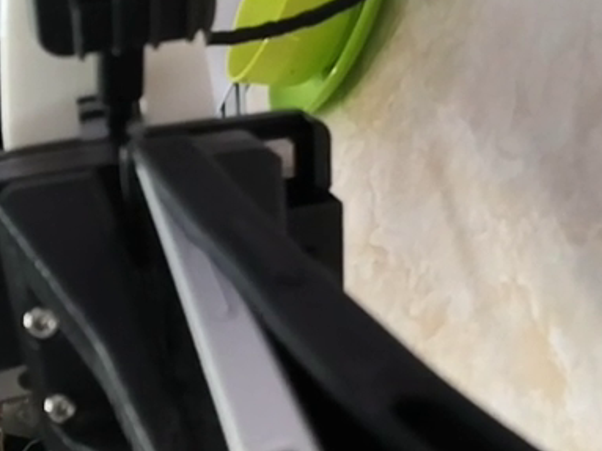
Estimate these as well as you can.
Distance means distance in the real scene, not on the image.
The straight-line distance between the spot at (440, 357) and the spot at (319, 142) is 13.2cm.
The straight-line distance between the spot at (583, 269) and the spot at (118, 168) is 14.8cm.
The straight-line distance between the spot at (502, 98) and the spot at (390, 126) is 9.4cm.
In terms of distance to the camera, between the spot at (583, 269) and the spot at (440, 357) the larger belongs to the spot at (440, 357).
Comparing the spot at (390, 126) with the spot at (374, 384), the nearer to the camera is the spot at (374, 384).
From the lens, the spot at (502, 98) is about 31.1cm away.
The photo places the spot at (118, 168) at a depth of 16.0cm.
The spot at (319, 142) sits 19.4cm from the camera.
